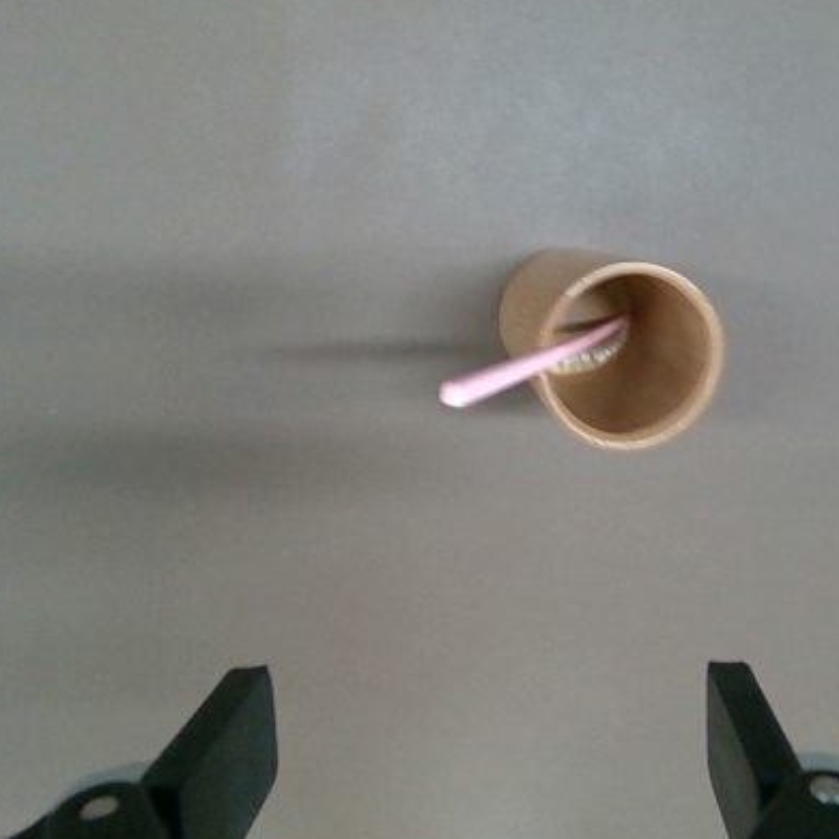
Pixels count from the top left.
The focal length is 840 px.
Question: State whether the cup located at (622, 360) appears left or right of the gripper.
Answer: Right

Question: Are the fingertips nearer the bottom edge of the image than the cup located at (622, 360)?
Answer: Yes

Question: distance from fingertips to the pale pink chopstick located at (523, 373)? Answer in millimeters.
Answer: 171 mm

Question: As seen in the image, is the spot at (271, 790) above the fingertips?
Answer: No

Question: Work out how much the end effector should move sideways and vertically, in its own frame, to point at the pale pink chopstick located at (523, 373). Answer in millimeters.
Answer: Right 4 mm, up 45 mm

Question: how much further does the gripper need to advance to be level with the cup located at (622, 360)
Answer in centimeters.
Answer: 29.3 cm

